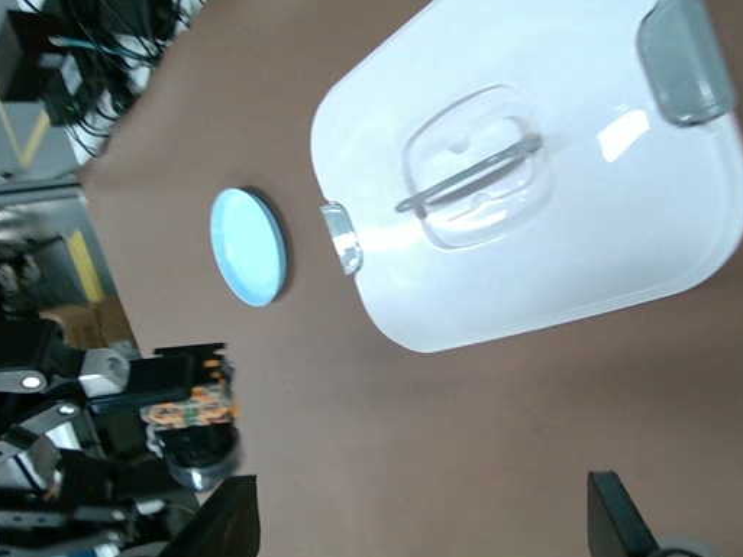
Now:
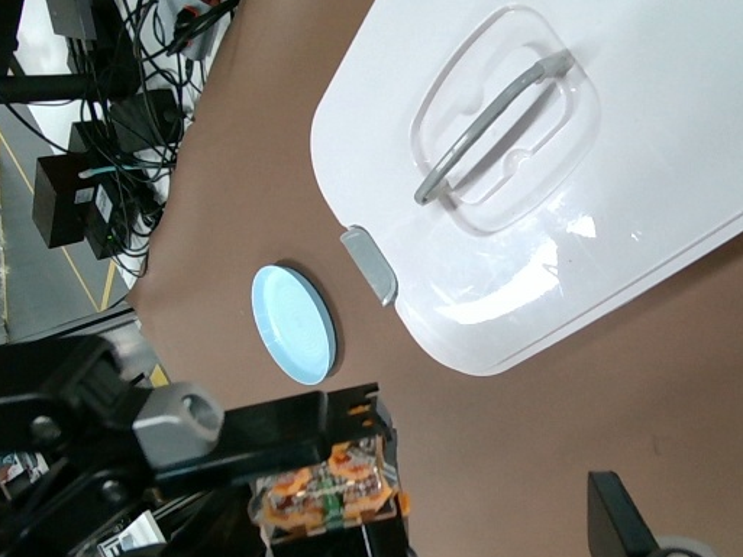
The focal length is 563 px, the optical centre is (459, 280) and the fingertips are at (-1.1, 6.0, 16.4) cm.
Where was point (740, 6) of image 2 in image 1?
[662, 157]
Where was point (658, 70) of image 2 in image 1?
[599, 177]
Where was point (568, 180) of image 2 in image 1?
[518, 229]
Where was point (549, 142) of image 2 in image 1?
[510, 196]
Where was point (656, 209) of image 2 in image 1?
[575, 272]
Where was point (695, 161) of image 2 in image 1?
[609, 249]
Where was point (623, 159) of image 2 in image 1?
[560, 230]
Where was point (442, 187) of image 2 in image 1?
[419, 201]
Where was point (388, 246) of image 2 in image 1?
[362, 229]
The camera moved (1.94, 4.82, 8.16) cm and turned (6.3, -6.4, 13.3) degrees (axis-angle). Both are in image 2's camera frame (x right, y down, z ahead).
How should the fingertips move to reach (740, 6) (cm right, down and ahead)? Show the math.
Same point in image 1: (662, 157)
Lens distortion: small
Corrected for the turn = (662, 157) rotated by (-6.3, 6.4, -13.3) degrees = (702, 165)
Parallax in y = 165 − 6 = 159 px
Pixels from centre = 165 − 280 = -115 px
Depth = (focal length × move down − pixels from centre × move ahead) ÷ parallax = (563 × 4.82 − (-115) × 8.16) ÷ 159 = (2713.66 − (-938.4)) ÷ 159 = 3652.06 ÷ 159 = 23.0 cm
Right of the camera ≈ 11.6 cm
Down from the camera ≈ -11.4 cm
From the fingertips = (right, down, depth) − fingertips = (11.6, -11.4, 23.0) − (-1.1, 6.0, 16.4) = (12.7, -17.4, 6.6) cm
Is that point where the fingertips would close? no
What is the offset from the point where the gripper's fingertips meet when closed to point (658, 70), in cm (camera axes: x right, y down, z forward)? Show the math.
Same point in image 1: (599, 177)
Lens distortion: small
Corrected for the turn = (599, 177) rotated by (-6.3, 6.4, -13.3) degrees = (643, 200)
Parallax in y = 200 − 70 = 130 px
Pixels from centre = 200 − 280 = -80 px
Depth = (focal length × move down − pixels from centre × move ahead) ÷ parallax = (563 × 4.82 − (-80) × 8.16) ÷ 130 = (2713.66 − (-652.8)) ÷ 130 = 3366.46 ÷ 130 = 25.9 cm
Right of the camera = (x − centre x) × depth ÷ focal length = (658 − 459) × 25.9 ÷ 563 = 9.2 cm
Down from the camera = (y − centre y) × depth ÷ focal length = (70 − 280) × 25.9 ÷ 563 = -9.7 cm
From the fingertips = (right, down, depth) − fingertips = (9.2, -9.7, 25.9) − (-1.1, 6.0, 16.4) = (10.3, -15.7, 9.5) cm
Is that point where the fingertips would close? no
